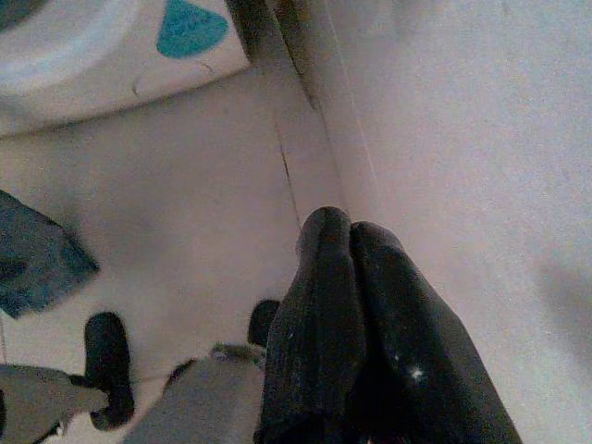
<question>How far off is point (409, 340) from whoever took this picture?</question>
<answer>58 mm.</answer>
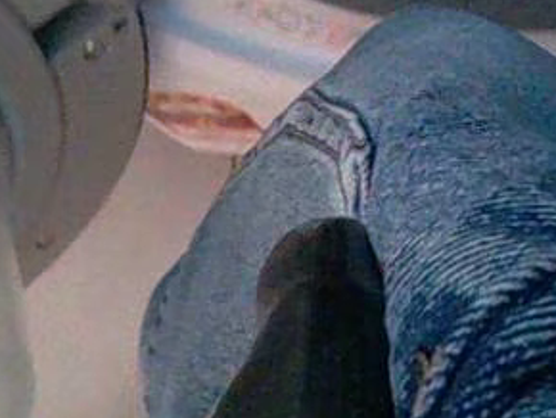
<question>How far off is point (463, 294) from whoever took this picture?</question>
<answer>62 mm.</answer>
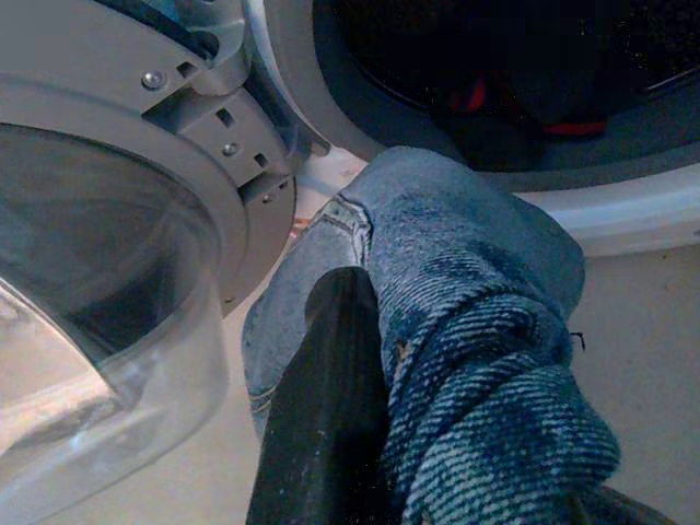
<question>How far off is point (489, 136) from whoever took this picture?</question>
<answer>389 mm.</answer>
